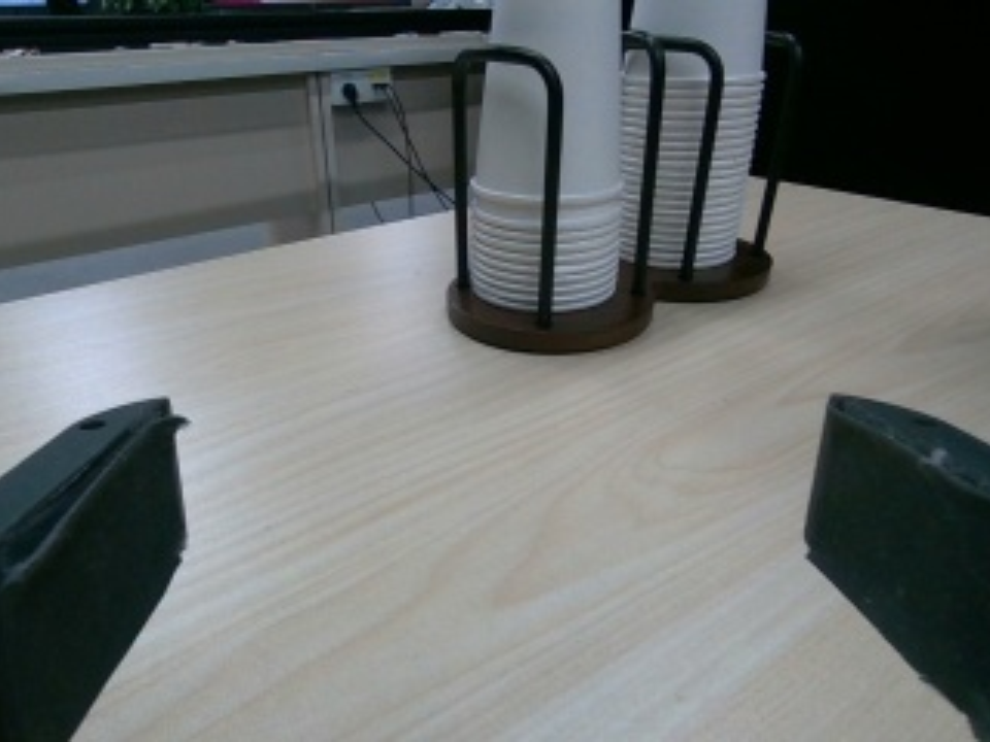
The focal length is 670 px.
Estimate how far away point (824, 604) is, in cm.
18.2
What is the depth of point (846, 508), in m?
0.081
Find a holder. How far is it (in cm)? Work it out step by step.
Location: (595, 329)
Edge pixels: (550, 60), (550, 353)
Size in the image = 353 - 60 = 293 px
Real size ≈ 12.4 cm
Distance = focal length · real size / size in the image = 670 · 12.4 / 293 = 28.4 cm
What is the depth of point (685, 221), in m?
0.361
